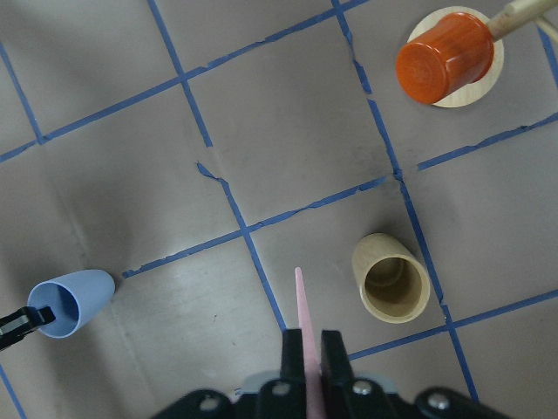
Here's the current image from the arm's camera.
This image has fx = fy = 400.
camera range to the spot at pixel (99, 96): 60 centimetres.
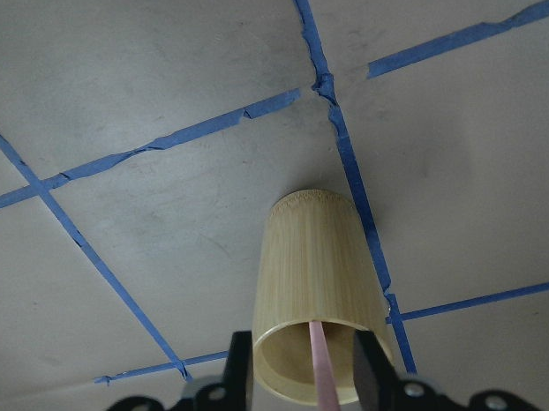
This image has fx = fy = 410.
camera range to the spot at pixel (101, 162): 31 centimetres.
